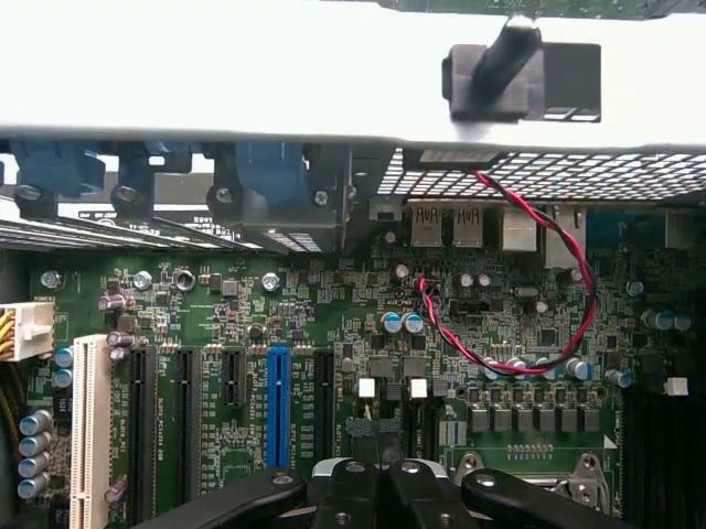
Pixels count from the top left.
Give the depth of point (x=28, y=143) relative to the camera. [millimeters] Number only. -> 74
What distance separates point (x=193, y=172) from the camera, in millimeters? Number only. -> 92
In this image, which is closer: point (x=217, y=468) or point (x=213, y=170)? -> point (x=213, y=170)
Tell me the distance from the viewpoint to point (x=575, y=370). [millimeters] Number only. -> 195
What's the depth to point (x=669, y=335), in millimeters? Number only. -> 204
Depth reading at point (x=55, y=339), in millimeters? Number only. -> 197
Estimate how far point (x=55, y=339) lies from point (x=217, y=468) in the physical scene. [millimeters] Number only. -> 95
